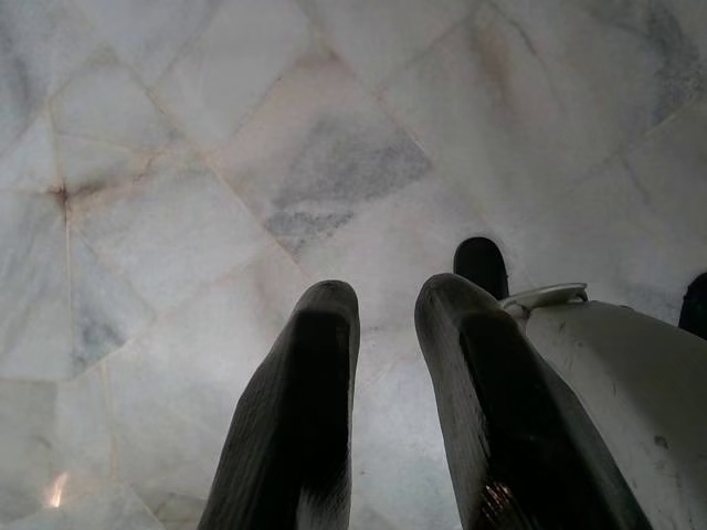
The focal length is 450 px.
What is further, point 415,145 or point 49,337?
point 49,337

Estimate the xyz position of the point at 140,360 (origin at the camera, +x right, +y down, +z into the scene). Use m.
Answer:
(-0.361, 0.163, 0.747)

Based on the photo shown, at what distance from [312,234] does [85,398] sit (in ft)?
1.612

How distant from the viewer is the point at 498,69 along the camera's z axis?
0.634m

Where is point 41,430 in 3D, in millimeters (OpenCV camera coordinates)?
(-556, 294, 786)

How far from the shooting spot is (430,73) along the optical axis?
2.123 ft

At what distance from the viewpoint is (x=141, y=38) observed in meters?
0.713

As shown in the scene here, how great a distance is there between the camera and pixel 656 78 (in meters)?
0.607

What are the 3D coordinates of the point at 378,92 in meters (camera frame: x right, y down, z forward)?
(0.031, -0.251, 0.659)

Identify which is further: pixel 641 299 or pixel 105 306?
pixel 105 306

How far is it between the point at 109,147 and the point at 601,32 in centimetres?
76.1

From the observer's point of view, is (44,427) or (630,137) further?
(44,427)

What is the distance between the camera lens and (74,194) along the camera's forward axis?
0.748 m

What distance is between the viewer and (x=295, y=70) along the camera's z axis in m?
0.676

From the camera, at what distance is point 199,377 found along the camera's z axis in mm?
733

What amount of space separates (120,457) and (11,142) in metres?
0.568

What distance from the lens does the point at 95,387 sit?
0.764m

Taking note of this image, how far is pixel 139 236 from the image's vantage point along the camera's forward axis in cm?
73.4

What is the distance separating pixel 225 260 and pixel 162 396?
10.15 inches

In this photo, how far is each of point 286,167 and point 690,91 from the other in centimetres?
57.0

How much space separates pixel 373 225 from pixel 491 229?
16.9 cm
